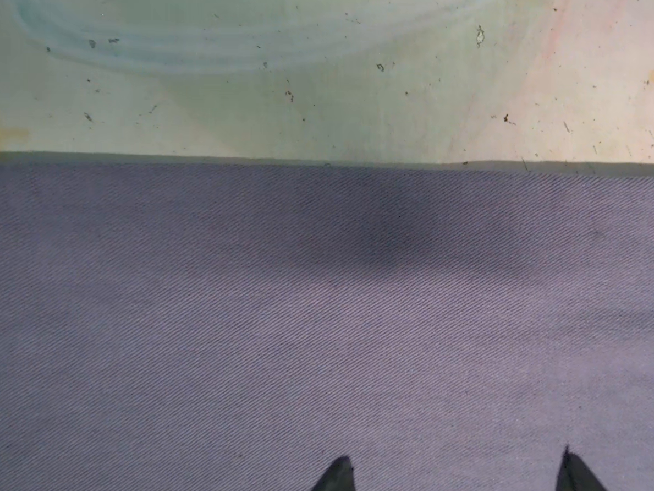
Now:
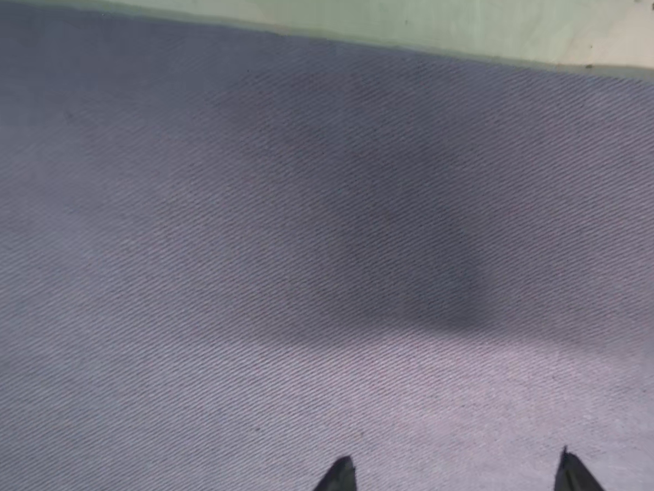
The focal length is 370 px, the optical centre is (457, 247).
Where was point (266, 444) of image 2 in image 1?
[247, 467]
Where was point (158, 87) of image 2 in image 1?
[159, 208]
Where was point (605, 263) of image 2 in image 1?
[495, 301]
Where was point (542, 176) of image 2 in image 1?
[440, 243]
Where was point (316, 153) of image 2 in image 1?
[274, 242]
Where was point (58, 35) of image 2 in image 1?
[89, 180]
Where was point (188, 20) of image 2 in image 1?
[180, 161]
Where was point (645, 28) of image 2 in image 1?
[501, 134]
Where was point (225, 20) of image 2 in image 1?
[205, 159]
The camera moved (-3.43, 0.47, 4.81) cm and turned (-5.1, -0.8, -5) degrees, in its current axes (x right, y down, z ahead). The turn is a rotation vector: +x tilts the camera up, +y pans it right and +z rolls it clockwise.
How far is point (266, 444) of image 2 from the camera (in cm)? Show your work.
Match in image 1: (247, 467)
Lens distortion: small, but non-square pixels can throw off triangulation
Estimated depth ~ 13.8 cm
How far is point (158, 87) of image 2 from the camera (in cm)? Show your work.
Match in image 1: (159, 208)
Lens distortion: small, but non-square pixels can throw off triangulation
Estimated depth ~ 11.6 cm
